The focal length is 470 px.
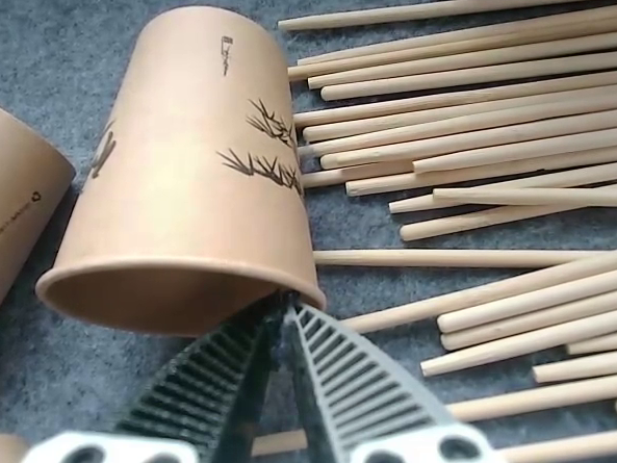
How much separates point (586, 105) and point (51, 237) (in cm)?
20.2

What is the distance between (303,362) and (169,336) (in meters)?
0.07

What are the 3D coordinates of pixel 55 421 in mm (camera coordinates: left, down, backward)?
(87, 66, -162)

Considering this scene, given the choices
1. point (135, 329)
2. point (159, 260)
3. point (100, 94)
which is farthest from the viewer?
point (100, 94)

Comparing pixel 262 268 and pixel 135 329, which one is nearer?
pixel 262 268

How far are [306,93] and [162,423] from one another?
139 millimetres

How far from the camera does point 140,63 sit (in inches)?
5.36

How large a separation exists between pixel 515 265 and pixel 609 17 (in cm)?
9.9

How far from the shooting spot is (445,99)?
171 millimetres

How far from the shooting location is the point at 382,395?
91 millimetres

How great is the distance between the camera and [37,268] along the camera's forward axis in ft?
0.60

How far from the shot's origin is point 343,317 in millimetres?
157

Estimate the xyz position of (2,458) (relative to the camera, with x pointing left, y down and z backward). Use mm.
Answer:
(85, 63, -128)

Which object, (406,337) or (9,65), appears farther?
(9,65)

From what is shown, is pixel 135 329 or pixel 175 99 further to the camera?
pixel 135 329

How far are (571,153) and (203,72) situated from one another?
12.0 cm

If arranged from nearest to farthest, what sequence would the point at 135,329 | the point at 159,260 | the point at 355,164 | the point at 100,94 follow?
1. the point at 159,260
2. the point at 135,329
3. the point at 355,164
4. the point at 100,94

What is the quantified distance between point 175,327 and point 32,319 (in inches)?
2.55

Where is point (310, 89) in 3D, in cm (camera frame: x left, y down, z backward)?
(-0.1, -5.6, -18.7)

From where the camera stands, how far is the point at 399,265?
0.16 meters

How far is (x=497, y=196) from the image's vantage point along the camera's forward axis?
0.15m

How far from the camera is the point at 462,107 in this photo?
0.17 metres

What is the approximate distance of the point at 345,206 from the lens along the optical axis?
0.17 metres
